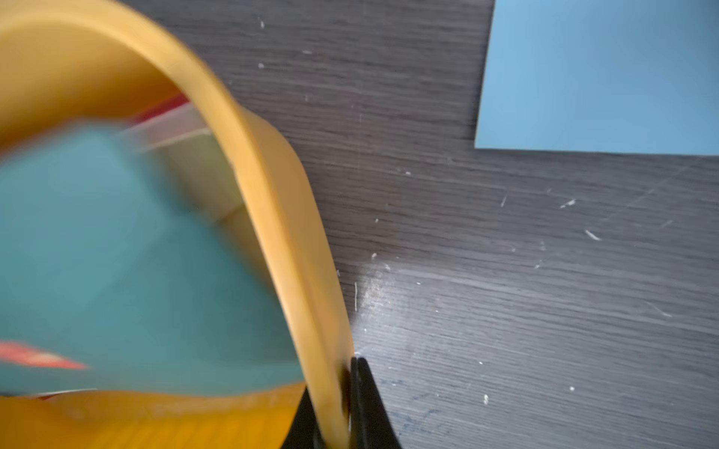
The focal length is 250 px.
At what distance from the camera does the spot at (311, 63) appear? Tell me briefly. The spot at (311, 63) has a depth from the camera of 10.6 cm.
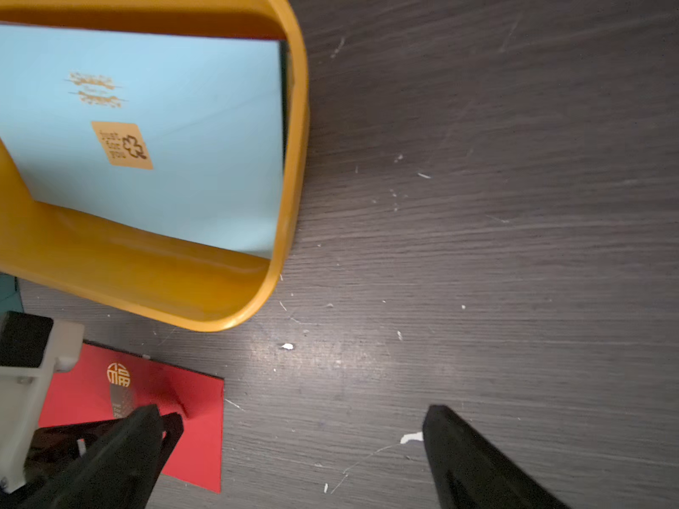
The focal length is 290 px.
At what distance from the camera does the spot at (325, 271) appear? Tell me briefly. The spot at (325, 271) has a depth from the camera of 20.1 cm.
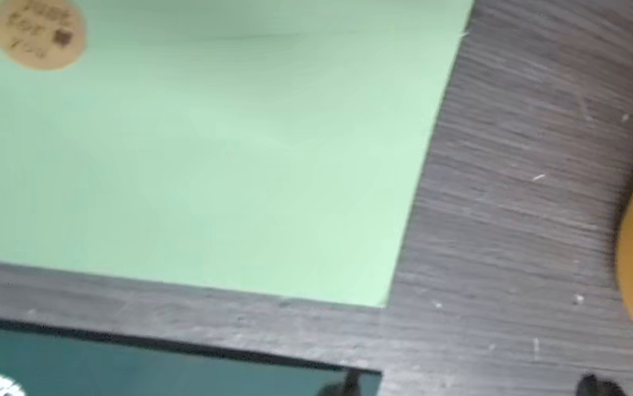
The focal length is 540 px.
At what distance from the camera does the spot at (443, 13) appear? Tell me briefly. The spot at (443, 13) has a depth from the camera of 16.2 cm.
